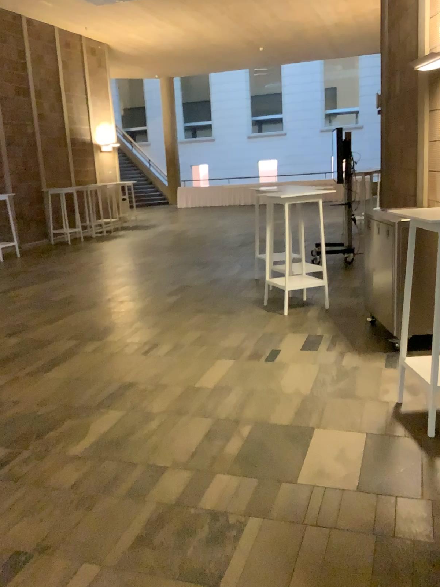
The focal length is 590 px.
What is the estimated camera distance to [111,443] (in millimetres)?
3291

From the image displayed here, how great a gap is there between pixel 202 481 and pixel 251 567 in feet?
2.14

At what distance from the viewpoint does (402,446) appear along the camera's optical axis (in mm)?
3089

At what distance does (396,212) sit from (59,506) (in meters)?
2.34

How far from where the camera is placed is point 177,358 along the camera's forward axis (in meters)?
4.65

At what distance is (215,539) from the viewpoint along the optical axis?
95.0 inches

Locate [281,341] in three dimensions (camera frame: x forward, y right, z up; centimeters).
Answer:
(492, 51, -40)

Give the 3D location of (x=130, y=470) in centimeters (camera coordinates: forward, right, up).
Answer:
(299, -46, -90)

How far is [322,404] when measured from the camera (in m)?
3.66

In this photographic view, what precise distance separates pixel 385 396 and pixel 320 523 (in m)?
1.43

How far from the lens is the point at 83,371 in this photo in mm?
4438

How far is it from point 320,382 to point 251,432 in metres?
0.87

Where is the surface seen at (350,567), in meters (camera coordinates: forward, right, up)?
(2.23, 0.49, -1.03)

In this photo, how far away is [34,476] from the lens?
2990 millimetres

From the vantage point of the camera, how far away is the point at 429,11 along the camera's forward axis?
471 centimetres

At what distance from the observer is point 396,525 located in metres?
2.46
